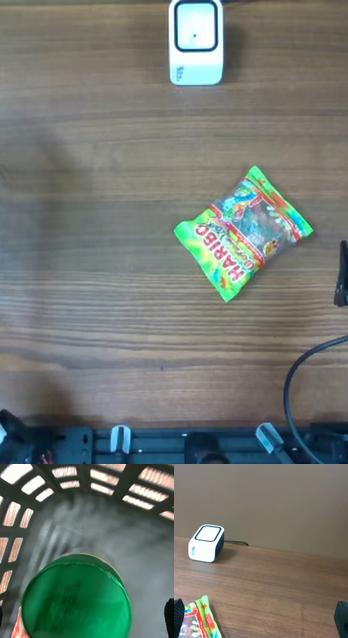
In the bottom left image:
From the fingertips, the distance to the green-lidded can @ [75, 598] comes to 1 centimeter.
